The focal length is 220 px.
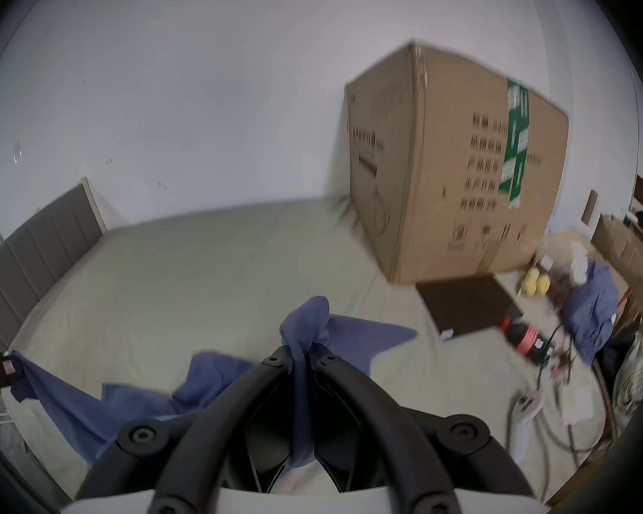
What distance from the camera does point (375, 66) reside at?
0.39m

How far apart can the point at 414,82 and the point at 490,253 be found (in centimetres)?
44.9

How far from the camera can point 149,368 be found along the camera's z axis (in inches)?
12.29

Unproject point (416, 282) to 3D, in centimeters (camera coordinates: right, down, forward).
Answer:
(23.5, 6.4, 50.8)

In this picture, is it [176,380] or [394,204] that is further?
[394,204]

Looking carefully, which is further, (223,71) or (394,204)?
(223,71)

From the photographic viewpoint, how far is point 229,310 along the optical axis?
1.481 feet

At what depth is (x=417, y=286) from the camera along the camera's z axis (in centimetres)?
50.3

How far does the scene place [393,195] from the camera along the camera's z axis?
45.6 centimetres

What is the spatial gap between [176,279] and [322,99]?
2.797ft

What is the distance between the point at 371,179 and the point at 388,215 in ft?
0.53

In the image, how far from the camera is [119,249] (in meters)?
0.71

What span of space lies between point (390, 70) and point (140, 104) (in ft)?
3.52

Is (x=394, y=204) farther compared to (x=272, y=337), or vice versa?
(x=394, y=204)

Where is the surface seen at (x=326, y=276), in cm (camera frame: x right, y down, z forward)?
(1.3, 4.9, 53.9)

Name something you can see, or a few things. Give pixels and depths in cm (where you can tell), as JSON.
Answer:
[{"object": "dark board", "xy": [464, 304], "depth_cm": 43.9}, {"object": "grey headboard", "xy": [27, 265]}]

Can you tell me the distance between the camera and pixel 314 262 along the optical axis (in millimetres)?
588

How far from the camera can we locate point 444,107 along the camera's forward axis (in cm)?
27.6
